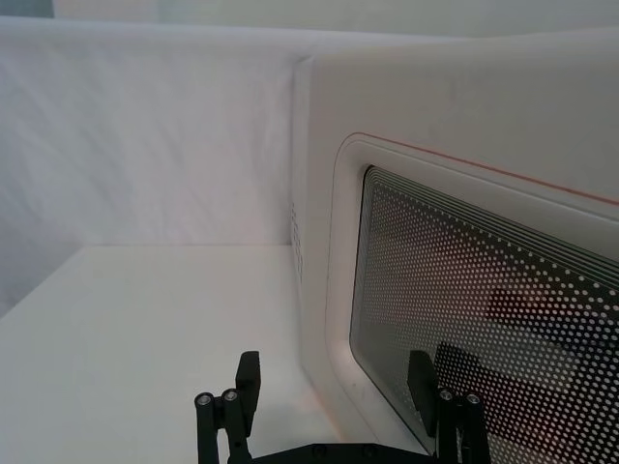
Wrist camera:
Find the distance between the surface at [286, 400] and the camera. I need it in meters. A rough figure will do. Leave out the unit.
0.29
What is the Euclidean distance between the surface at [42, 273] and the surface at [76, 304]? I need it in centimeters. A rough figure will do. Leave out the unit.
21
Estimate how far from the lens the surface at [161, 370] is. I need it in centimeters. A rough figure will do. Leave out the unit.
32
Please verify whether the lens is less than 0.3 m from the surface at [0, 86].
no
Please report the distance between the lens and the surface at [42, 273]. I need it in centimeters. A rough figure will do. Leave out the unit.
55
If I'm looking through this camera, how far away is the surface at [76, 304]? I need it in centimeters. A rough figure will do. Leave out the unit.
40
